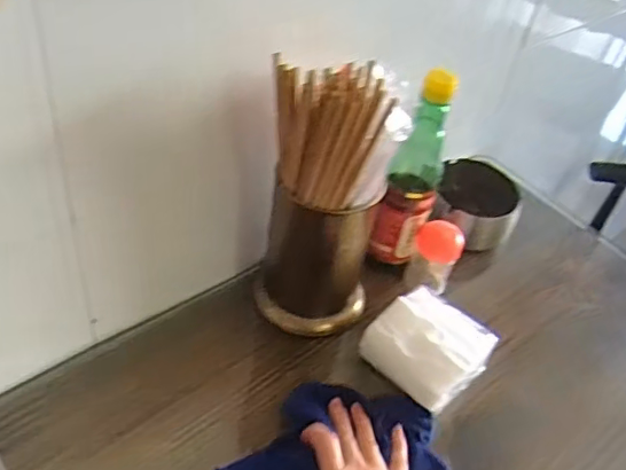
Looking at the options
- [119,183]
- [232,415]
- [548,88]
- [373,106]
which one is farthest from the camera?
[548,88]

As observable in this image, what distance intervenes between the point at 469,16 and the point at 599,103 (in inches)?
14.54

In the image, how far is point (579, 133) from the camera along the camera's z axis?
55.22 inches

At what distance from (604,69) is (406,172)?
861 millimetres

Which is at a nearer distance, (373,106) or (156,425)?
(373,106)

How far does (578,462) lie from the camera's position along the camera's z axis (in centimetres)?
60.2

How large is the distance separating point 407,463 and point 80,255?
12.80 inches

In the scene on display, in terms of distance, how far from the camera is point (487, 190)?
80.0 centimetres

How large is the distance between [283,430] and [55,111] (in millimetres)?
322

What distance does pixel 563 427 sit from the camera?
0.624 m

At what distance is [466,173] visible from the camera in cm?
82.4

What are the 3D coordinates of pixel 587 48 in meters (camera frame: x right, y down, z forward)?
(0.680, -0.461, 1.620)

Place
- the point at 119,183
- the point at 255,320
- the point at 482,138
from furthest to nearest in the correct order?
the point at 482,138
the point at 255,320
the point at 119,183

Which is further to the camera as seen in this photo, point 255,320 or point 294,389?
point 255,320

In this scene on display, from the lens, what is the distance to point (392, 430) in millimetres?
583

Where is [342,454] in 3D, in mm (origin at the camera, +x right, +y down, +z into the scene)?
(24, 180, 529)

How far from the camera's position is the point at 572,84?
1.266 metres

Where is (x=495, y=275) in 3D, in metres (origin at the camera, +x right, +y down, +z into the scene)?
(0.221, 0.049, 0.783)

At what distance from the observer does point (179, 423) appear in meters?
0.576

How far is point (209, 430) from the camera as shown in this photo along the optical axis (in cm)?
57.2

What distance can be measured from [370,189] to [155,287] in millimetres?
238

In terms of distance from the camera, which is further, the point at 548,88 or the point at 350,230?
the point at 548,88

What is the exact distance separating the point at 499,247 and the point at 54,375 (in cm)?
51.4
